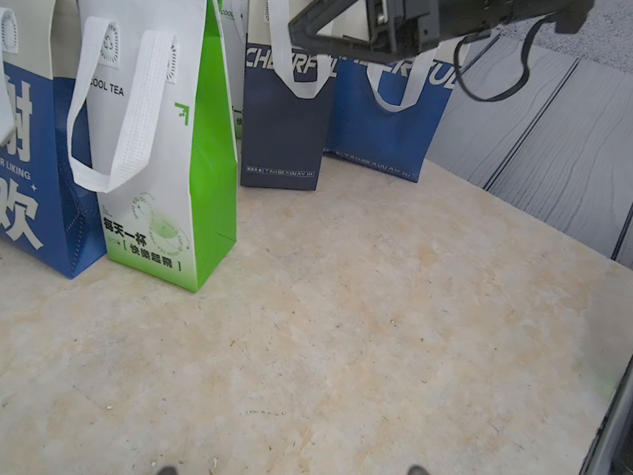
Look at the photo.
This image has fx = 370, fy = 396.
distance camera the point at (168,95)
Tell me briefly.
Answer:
It's roughly 11.6 inches from the lens.
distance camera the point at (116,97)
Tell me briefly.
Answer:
It's roughly 11.9 inches from the lens.
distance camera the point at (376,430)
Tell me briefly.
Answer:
It's roughly 13.1 inches from the lens.
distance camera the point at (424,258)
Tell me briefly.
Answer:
It's roughly 21.0 inches from the lens.
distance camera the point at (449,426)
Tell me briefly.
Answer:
It's roughly 13.9 inches from the lens.
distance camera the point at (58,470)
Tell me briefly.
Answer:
It's roughly 9.8 inches from the lens.
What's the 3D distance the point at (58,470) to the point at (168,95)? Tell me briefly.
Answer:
11.0 inches
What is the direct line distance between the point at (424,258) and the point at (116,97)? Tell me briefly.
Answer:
16.3 inches or so.
